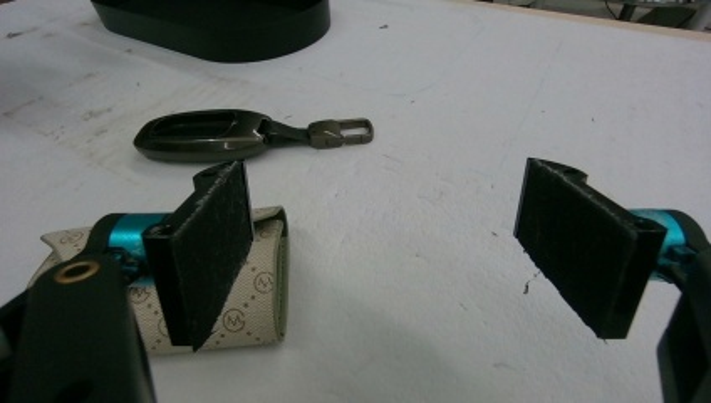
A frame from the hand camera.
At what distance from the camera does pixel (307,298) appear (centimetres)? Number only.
16.1

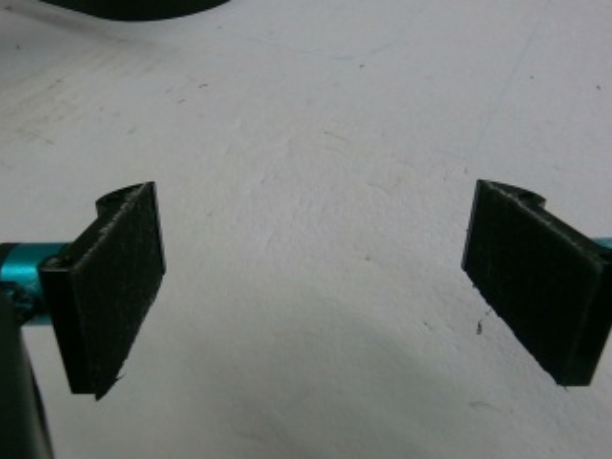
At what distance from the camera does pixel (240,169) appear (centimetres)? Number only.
18.5

